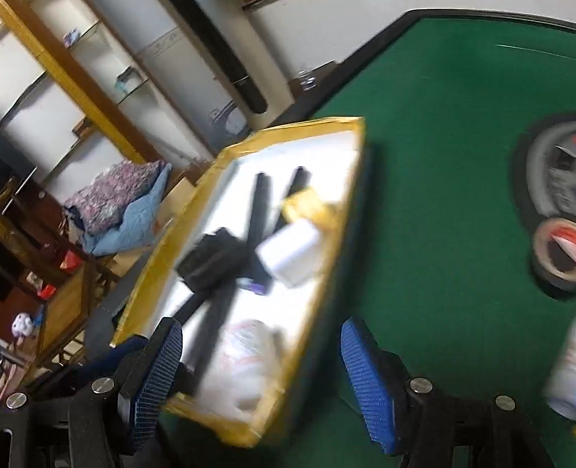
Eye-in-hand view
### How far back from the lens is the point at (93, 70)? [m] Digits only.
1.32

### Find the difference in distance from the camera, the point at (179, 178) versus the point at (224, 245). [m] Digits only.
1.23

### Please tell me the depth of the point at (116, 60) as seen from the camera. [m] Digits only.
1.37

### Estimate the distance between the camera and the point at (223, 165). [m] Digits only.
0.36

### The point at (93, 70) and the point at (22, 160): distance? [m] Digits only.
0.63

### depth from camera for the point at (22, 160)
[m] Digits only.
1.15

